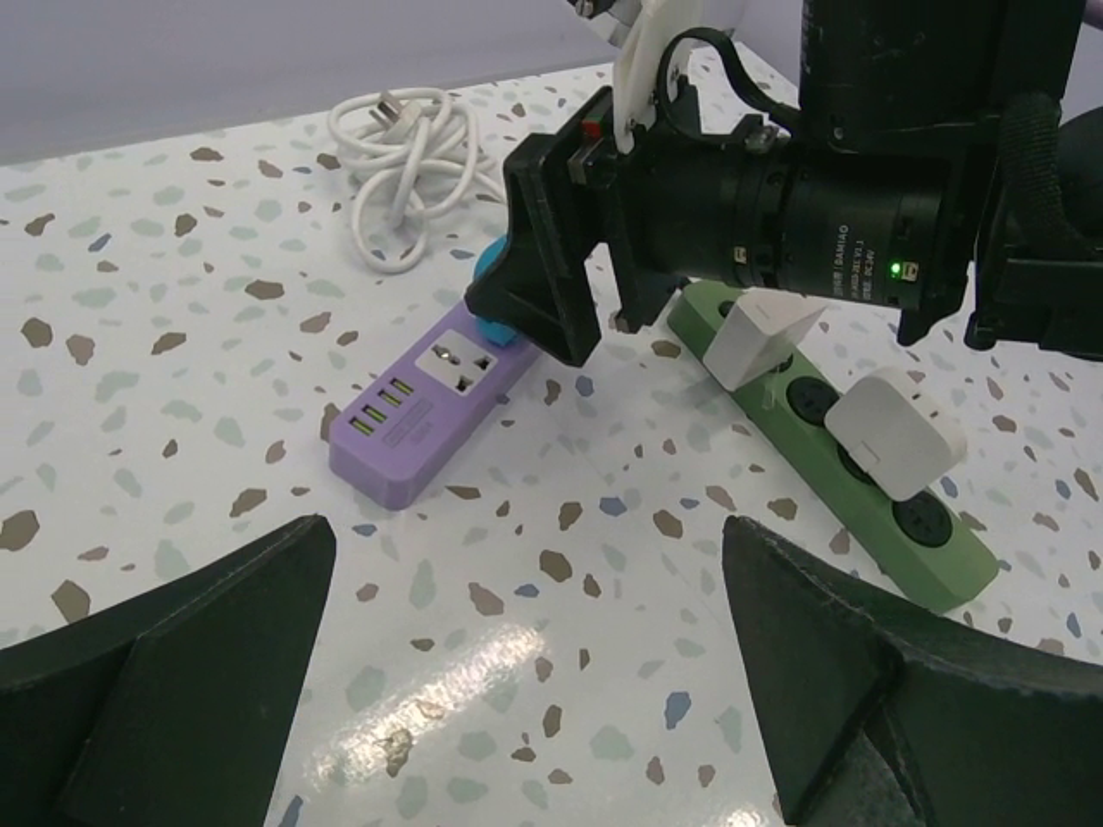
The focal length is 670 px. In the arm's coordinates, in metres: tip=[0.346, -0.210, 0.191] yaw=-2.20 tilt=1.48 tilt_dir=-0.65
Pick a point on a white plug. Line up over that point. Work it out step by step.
White plug: at (890, 426)
Spot straight below the gripper: (449, 715)
Gap right in the image ≈ 0.214 m
Gap up in the image ≈ 0.137 m
Image right, in the arm's axes = (cos(yaw), sin(yaw)) = (cos(-2.20), sin(-2.20)) = (-0.589, -0.808)
Image up, in the arm's axes = (-sin(yaw), cos(yaw)) = (0.808, -0.589)
Move = gap right * image right + gap up * image up = 0.214 * (-0.589, -0.808) + 0.137 * (0.808, -0.589) = (-0.015, -0.254) m
Goal = tip + move = (0.346, -0.210) + (-0.015, -0.254) = (0.331, -0.464) m
Distance to move = sqrt((-0.015)^2 + (-0.254)^2) = 0.254 m
Lined up already (within 0.02 m)? 0.254 >= 0.02, so no
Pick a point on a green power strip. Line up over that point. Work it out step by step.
Green power strip: at (940, 578)
Spot straight below the gripper: (449, 715)
Gap right in the image ≈ 0.256 m
Gap up in the image ≈ 0.075 m
Image right, in the arm's axes = (cos(yaw), sin(yaw)) = (cos(-2.20), sin(-2.20)) = (-0.589, -0.808)
Image up, in the arm's axes = (-sin(yaw), cos(yaw)) = (0.808, -0.589)
Move = gap right * image right + gap up * image up = 0.256 * (-0.589, -0.808) + 0.075 * (0.808, -0.589) = (-0.090, -0.251) m
Goal = tip + move = (0.346, -0.210) + (-0.090, -0.251) = (0.256, -0.461) m
Distance to move = sqrt((-0.090)^2 + (-0.251)^2) = 0.267 m
Lined up already (within 0.02 m)? 0.267 >= 0.02, so no
